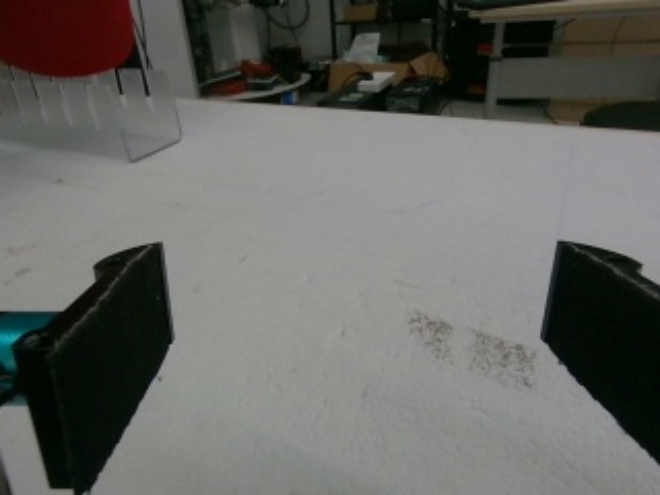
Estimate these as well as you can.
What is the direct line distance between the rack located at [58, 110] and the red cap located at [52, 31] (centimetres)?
Around 7.2 cm, point to point.
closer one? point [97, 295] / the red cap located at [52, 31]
Point [97, 295] is nearer.
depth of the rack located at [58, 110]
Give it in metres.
The camera is 0.403 m from the rack located at [58, 110].
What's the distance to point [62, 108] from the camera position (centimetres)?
Its depth is about 39.9 cm.
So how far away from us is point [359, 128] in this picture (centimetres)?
The camera is 43.8 cm from point [359, 128].
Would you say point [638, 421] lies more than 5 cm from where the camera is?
yes
